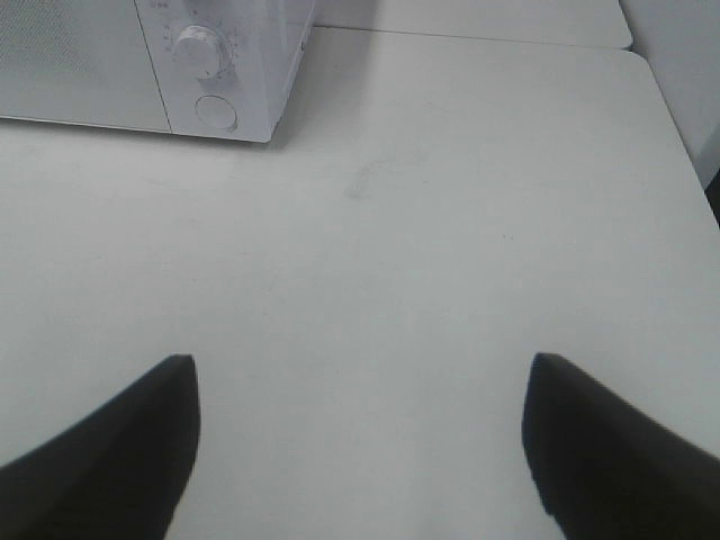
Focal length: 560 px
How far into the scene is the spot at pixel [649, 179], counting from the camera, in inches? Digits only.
21.0
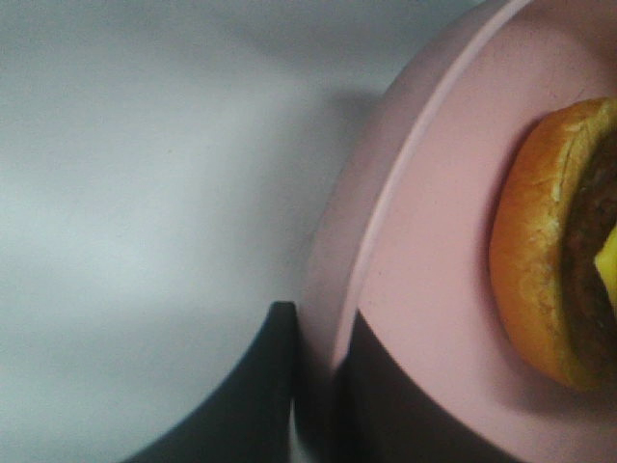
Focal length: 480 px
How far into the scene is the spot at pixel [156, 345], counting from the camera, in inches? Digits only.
7.9
